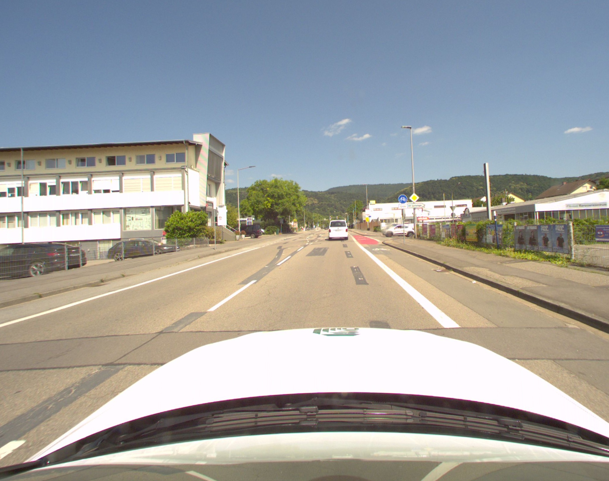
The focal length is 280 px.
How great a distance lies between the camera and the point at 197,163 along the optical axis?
34.2 metres

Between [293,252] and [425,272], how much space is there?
29.7 ft

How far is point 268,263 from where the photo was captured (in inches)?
481

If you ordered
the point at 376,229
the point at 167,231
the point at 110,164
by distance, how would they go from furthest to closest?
the point at 376,229 → the point at 110,164 → the point at 167,231

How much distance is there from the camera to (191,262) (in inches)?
625

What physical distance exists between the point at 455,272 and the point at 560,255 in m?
3.22

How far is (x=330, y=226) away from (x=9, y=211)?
3504cm

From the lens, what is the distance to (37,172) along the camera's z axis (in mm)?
35197

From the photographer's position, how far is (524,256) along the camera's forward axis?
869 cm

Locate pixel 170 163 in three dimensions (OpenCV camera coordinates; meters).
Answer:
(-15.11, -8.76, 33.46)

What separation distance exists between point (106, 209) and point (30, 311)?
3039 centimetres

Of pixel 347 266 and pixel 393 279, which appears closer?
pixel 393 279

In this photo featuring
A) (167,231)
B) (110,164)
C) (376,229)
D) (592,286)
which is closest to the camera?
(592,286)

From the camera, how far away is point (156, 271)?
13.4 m

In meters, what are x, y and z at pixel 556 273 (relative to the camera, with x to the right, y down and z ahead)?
(6.18, 0.81, 6.36)

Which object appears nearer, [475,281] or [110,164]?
[475,281]

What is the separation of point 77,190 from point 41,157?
5068mm

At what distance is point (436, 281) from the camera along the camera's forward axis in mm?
7190

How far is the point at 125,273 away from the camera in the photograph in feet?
40.7

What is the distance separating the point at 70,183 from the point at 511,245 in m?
41.2

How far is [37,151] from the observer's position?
34143 mm

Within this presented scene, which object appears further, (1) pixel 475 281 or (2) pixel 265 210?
(2) pixel 265 210

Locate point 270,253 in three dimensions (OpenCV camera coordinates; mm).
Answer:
(-1977, 722, 17485)
